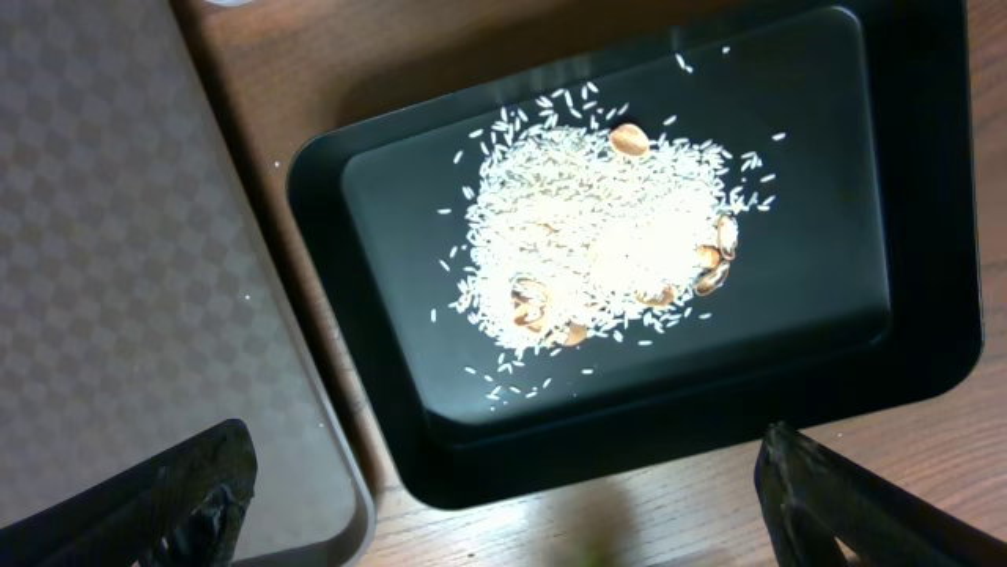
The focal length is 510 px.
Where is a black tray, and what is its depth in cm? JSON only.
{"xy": [841, 337], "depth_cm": 26.1}
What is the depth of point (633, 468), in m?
0.24
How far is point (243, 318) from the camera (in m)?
0.27
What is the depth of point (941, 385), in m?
0.23
